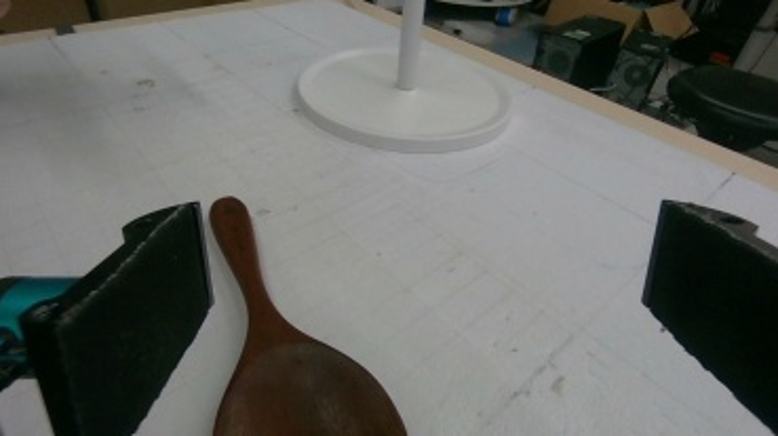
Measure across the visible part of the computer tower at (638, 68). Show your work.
Physical span ≈ 13.7 cm
Opposite edges: (618, 60), (657, 76)
Span in the image = √((657 - 618)² + (76 - 60)²) = 42 px
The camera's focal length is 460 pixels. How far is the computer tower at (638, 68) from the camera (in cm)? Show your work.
Depth = focal length × physical span / span in the image = 460 × 13.7 / 42 = 150.0 cm
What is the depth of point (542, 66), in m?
1.670
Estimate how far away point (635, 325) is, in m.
0.247
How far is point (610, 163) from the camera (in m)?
0.380
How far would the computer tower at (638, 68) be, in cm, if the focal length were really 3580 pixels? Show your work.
Depth = focal length × physical span / span in the image = 3580 × 13.7 / 42 = 1167.8 cm
